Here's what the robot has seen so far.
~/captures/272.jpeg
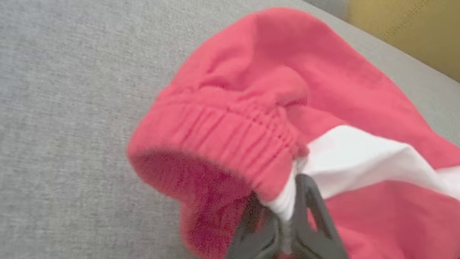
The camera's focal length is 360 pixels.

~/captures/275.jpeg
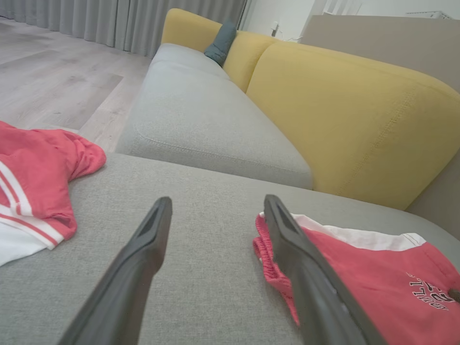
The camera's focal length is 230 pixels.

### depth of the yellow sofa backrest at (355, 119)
68.4 centimeters.

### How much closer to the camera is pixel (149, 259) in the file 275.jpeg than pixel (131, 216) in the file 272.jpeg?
8.2 centimeters.

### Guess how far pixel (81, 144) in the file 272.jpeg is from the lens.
16.3 centimeters.

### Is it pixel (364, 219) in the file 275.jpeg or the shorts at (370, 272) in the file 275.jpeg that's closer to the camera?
The shorts at (370, 272) in the file 275.jpeg.

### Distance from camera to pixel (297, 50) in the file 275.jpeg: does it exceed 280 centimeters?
No.

